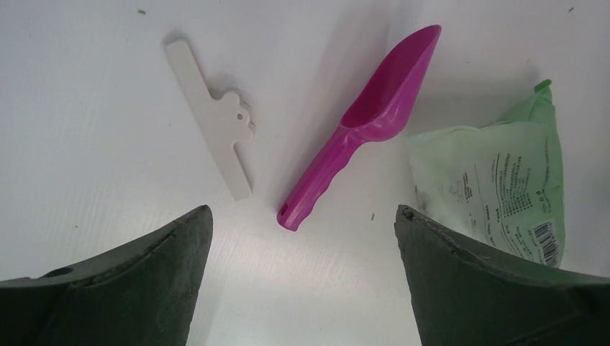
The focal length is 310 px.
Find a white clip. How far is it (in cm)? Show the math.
Pixel: (221, 114)
Opposite edges: (199, 124), (241, 104)
Apparent size = sqrt((241 - 199)^2 + (124 - 104)^2) = 47 px
True size ≈ 4.3 cm
Distance = focal length * true size / apparent size = 310 * 4.3 / 47 = 28.4 cm
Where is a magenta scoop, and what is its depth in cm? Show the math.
Pixel: (375, 117)
Opposite edges: (295, 230), (440, 28)
Apparent size = sqrt((440 - 295)^2 + (230 - 28)^2) = 249 px
True size ≈ 22.4 cm
Distance = focal length * true size / apparent size = 310 * 22.4 / 249 = 27.9 cm
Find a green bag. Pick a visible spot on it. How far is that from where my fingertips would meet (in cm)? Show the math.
Where the fingertips would meet: pixel (303, 211), depth ≈ 14.9 cm
Green bag: pixel (488, 171), depth ≈ 32.5 cm
Forward = object depth - fingertip depth = 32.5 - 14.9 = 17.6 cm
Right of the fingertips ≈ 19.4 cm
Down from the fingertips ≈ -2.1 cm
Distance = sqrt(forward^2 + right^2 + down^2) = sqrt(17.6^2 + 19.4^2 + (-2.1)^2) = 26.3 cm
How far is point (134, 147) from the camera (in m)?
0.269
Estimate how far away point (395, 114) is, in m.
0.269
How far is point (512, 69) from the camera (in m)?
0.355
